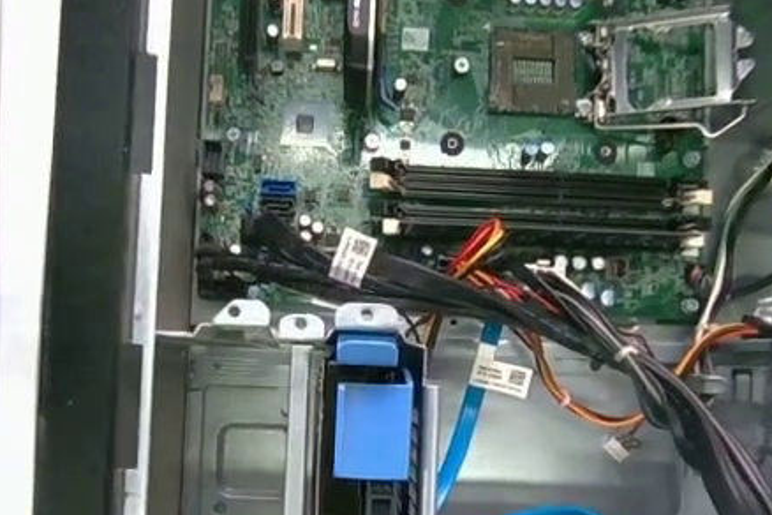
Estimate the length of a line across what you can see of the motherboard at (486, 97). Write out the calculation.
Actual size: about 23.5 cm
Opposite edges: (204, 79), (702, 112)
Size in pixels = sqrt((702 - 204)^2 + (112 - 79)^2) = 499 px
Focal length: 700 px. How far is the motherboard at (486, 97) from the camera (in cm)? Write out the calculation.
Depth = focal length * actual size / size in pixels = 700 * 23.5 / 499 = 33.0 cm
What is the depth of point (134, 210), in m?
0.179
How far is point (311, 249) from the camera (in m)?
0.269
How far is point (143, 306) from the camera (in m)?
0.180
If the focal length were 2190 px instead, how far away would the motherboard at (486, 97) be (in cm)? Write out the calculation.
Depth = focal length * actual size / size in pixels = 2190 * 23.5 / 499 = 103.1 cm
